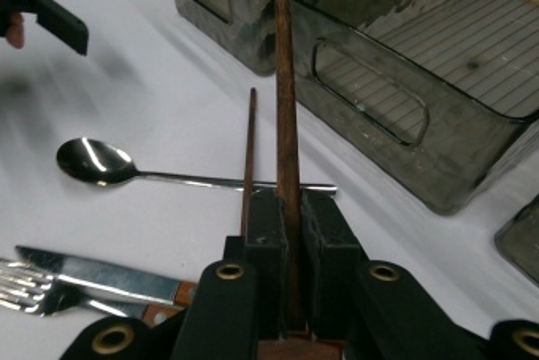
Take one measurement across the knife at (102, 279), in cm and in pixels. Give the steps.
Physical size ≈ 1.5 cm
Edges: (100, 290), (107, 262)
Size in the image = √((107 − 100)² + (290 − 262)²) = 29 px
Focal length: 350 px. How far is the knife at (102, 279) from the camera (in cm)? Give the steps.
Depth = focal length × physical size ÷ size in the image = 350 × 1.5 ÷ 29 = 18.1 cm
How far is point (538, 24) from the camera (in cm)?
28.8
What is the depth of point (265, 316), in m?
0.074
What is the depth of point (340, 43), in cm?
18.8
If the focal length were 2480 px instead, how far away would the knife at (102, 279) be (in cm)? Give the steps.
Depth = focal length × physical size ÷ size in the image = 2480 × 1.5 ÷ 29 = 128.3 cm
